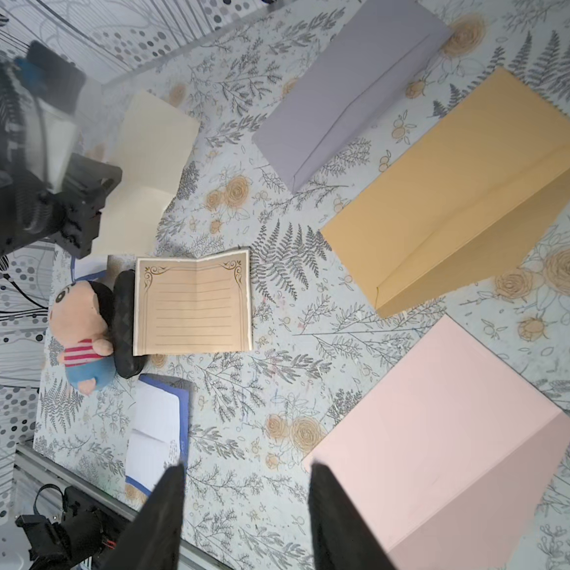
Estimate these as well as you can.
### how far to the cream envelope located at (449,220) from the fingertips
My estimate: 329 mm.

### How far is the pink envelope located at (442,456) laterally from where the fingertips are?
For the pink envelope located at (442,456): 185 mm right.

### Question for the scene: gripper goes 200 mm ahead in its facing direction — is the pink envelope located at (442,456) still beyond it? Reply YES or NO.
NO

